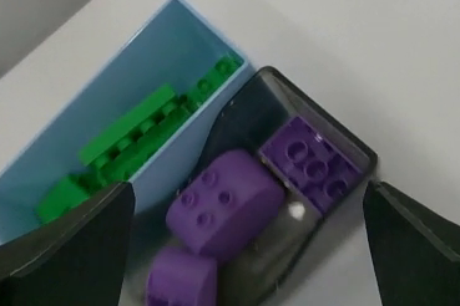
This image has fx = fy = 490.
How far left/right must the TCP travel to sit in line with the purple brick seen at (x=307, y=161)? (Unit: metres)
Just about 0.031 m to the right.

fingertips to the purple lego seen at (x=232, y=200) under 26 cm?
Yep.

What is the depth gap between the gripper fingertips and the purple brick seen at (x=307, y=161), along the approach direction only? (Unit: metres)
0.079 m from the fingertips.

